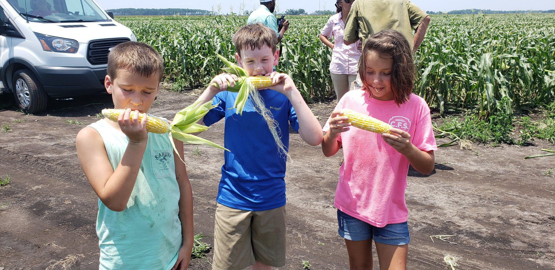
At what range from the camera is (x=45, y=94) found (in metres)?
8.03

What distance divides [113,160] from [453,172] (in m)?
4.44

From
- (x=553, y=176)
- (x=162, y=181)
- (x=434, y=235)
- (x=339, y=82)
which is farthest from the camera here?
(x=339, y=82)

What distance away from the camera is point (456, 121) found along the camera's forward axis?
6574 millimetres

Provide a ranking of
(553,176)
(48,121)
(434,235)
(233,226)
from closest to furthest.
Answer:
(233,226) < (434,235) < (553,176) < (48,121)

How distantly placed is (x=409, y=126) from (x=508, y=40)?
8959 mm

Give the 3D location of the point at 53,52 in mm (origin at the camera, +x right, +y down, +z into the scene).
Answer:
(-4222, -1547, 7684)

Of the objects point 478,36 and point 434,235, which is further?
point 478,36

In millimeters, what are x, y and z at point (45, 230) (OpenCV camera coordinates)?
(-2018, 831, 3547)

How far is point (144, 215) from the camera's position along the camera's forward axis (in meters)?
1.75

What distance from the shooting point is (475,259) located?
312 cm

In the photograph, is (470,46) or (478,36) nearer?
(470,46)

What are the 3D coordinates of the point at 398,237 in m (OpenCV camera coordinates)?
(0.61, 0.52, 2.05)

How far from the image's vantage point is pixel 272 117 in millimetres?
2207

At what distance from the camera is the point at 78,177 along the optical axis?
15.9 feet

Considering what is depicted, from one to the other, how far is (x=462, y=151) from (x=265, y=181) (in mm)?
4569

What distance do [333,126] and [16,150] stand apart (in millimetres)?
5491

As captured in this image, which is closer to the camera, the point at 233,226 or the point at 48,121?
the point at 233,226

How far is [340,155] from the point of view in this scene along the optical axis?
5.73 meters

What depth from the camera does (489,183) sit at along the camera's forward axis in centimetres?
466

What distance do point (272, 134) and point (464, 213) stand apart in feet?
8.64

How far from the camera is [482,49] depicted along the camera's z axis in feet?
27.3

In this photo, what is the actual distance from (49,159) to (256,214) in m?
4.41
